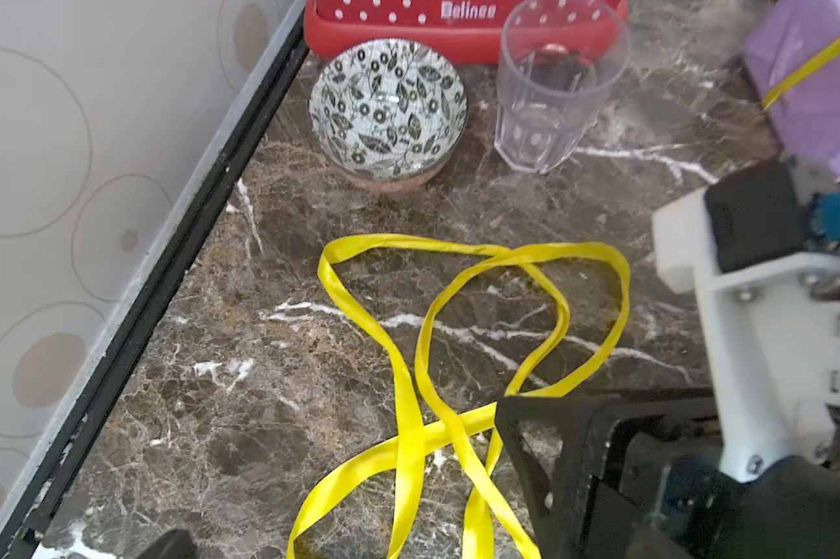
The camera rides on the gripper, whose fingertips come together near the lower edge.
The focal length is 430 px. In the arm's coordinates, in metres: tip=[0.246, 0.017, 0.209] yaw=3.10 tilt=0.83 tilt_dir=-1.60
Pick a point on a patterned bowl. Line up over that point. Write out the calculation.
Patterned bowl: pixel (387, 112)
Where the gripper would land: (412, 509)
Offset right in the image ≈ -0.021 m
Offset up in the image ≈ 0.285 m
Image right, in the arm's axes = (cos(yaw), sin(yaw)) = (cos(3.10), sin(3.10)) = (-0.999, 0.042)
Image up, in the arm's axes = (-sin(yaw), cos(yaw)) = (-0.042, -0.999)
Move = offset right · image right + offset up · image up = -0.021 · (-0.999, 0.042) + 0.285 · (-0.042, -0.999) = (0.009, -0.286) m
New position = tip + move = (0.246, 0.017) + (0.009, -0.286) = (0.255, -0.269) m
Length of the move = √(0.009² + (-0.286)²) = 0.286 m
Lined up already (within 0.02 m)? 0.286 ≥ 0.02, so no
